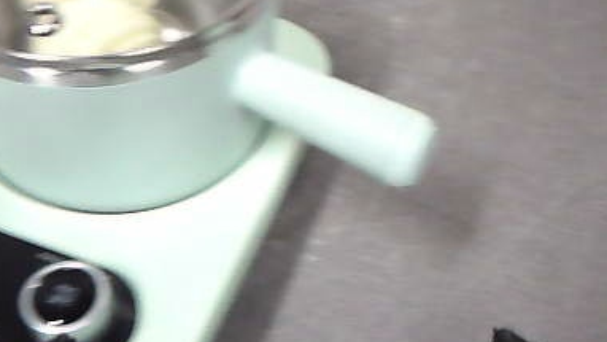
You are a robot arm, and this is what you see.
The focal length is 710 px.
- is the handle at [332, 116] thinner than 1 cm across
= no
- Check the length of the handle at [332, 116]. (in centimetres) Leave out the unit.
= 9
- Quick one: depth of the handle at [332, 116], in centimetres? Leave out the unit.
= 28
